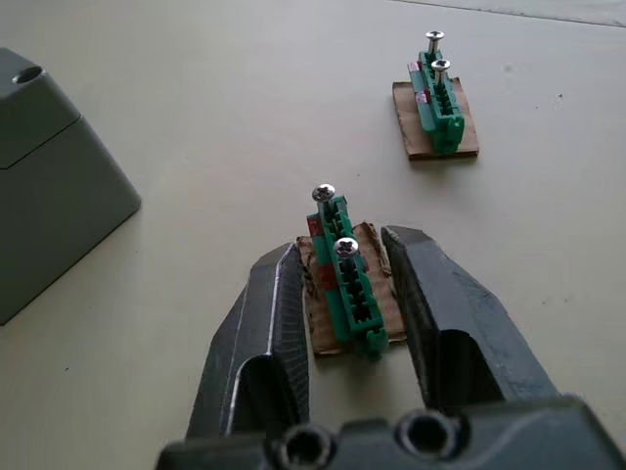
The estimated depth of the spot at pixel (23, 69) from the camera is 100 mm.
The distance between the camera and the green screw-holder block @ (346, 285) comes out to 93 mm.
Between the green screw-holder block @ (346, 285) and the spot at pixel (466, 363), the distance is 36 mm.
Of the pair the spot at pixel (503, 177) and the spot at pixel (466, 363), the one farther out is the spot at pixel (503, 177).
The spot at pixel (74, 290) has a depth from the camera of 124 mm.
